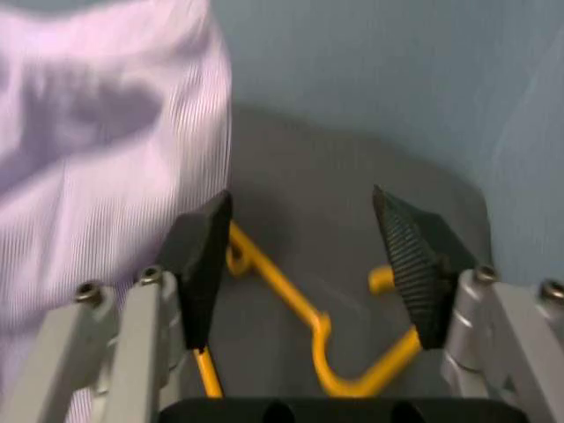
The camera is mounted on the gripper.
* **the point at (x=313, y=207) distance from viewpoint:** 0.345 m.
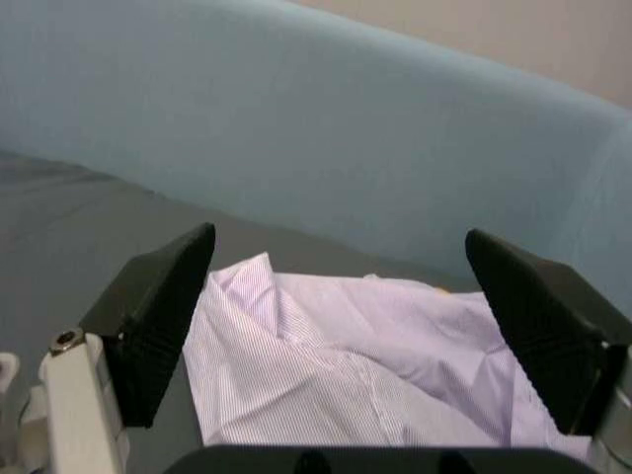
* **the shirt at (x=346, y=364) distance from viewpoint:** 0.324 m.
